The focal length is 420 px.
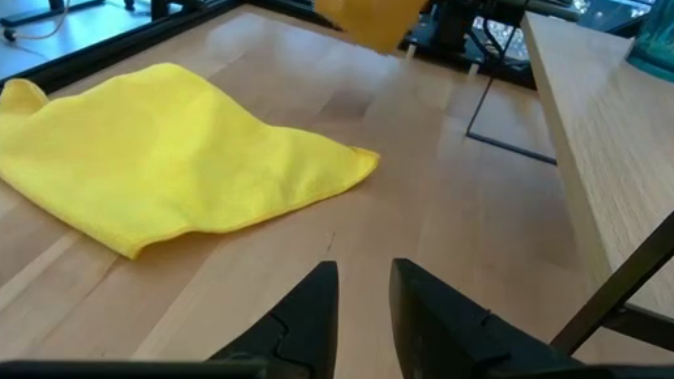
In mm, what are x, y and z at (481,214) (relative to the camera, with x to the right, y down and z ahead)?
(137, 25, 408)

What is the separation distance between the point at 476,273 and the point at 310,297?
290 mm

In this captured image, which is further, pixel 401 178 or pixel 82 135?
pixel 401 178

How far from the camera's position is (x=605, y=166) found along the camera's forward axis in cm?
19.6

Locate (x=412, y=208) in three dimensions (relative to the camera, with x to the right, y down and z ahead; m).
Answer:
(0.069, 0.018, 0.394)

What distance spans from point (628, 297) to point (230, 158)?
31.4 cm

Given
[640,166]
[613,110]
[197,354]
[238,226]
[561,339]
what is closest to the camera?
[561,339]

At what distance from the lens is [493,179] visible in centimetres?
46.6

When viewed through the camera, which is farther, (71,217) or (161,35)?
(161,35)

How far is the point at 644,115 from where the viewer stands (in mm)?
267

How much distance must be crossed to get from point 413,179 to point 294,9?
49.4 centimetres

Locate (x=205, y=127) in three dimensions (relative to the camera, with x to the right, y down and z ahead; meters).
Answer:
(-0.118, -0.055, 0.376)

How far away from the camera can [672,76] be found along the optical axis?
347mm

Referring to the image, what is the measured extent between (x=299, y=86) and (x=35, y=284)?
37.9 cm

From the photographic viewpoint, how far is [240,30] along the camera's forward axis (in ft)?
2.17

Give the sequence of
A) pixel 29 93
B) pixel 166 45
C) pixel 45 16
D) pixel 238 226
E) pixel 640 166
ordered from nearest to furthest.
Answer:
pixel 640 166
pixel 238 226
pixel 29 93
pixel 166 45
pixel 45 16

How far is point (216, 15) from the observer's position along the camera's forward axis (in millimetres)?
688

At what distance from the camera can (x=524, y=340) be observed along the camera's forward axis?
0.07 meters

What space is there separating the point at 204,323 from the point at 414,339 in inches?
8.02

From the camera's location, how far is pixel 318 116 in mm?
494

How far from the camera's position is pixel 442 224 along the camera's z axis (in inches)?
15.10

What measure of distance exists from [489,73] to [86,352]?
699mm

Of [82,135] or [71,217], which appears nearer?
[71,217]
